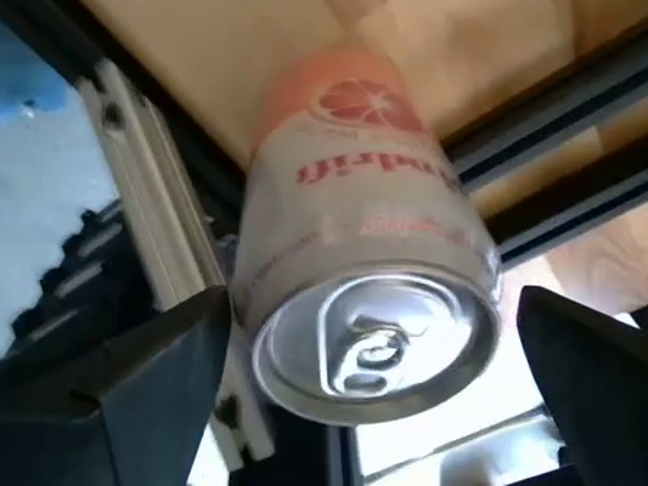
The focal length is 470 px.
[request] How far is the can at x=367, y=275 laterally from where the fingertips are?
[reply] 0.5 cm left
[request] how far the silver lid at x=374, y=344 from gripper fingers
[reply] Around 0.9 cm
